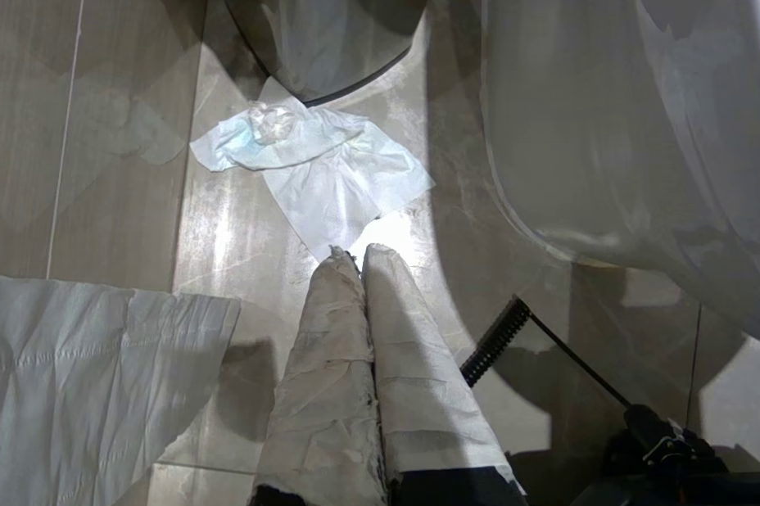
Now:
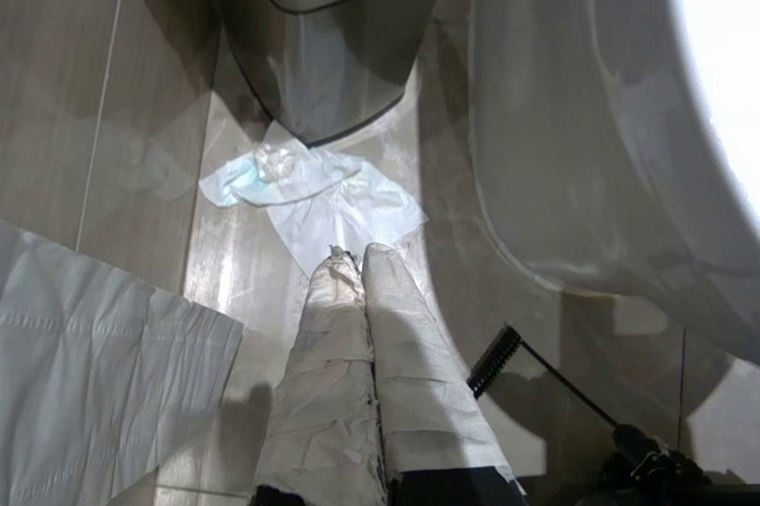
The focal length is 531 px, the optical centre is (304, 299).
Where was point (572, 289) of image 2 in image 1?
[585, 260]
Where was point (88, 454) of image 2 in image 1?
[58, 491]
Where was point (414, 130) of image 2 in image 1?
[422, 87]
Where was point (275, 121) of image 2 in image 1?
[271, 77]
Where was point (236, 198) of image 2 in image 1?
[230, 162]
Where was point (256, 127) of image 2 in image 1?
[251, 83]
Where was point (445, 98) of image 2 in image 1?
[455, 50]
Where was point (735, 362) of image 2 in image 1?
[751, 338]
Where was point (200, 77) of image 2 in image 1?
[188, 27]
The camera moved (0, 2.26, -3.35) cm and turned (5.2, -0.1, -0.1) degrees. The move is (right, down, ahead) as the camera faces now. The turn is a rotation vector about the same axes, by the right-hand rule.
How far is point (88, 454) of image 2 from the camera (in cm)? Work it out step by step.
Same point in image 1: (58, 491)
Lens distortion: small
Corrected for the turn = (58, 491) rotated by (-5.2, 0.1, 0.1) degrees = (49, 547)
Disparity in y = 547 - 454 = 93 px
Pixels from centre = 547 - 299 = 248 px
Depth = (focal length * move down - pixels from centre * move ahead) / disparity = (531 * 2.26 - 248 * (-3.35)) / 93 = (1200.06 - (-830.8)) / 93 = 2030.86 / 93 = 21.8 cm
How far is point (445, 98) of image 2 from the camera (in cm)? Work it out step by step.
Same point in image 1: (455, 50)
Lens distortion: small
Corrected for the turn = (455, 50) rotated by (-5.2, 0.1, 0.1) degrees = (451, 107)
Disparity in y = 107 - 98 = 9 px, too small to triangulate
Depth: about 69.3 cm
